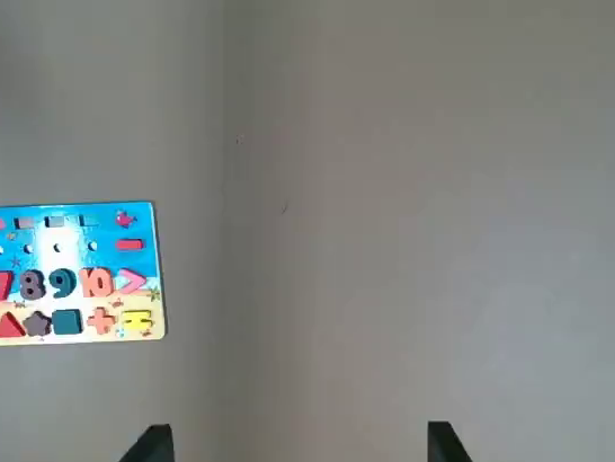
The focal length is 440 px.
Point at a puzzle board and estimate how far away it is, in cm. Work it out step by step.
Location: (60, 273)
Endpoints: (60, 206), (66, 342)
Apparent span = √((66 - 60)² + (342 - 206)²) = 136 px
Real span ≈ 17.8 cm
Distance = focal length × real span / apparent span = 440 × 17.8 / 136 = 57.6 cm
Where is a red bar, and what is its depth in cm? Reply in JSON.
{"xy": [127, 245], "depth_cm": 55.2}
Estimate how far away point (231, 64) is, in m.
0.520
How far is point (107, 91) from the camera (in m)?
0.526
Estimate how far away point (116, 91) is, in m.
0.526
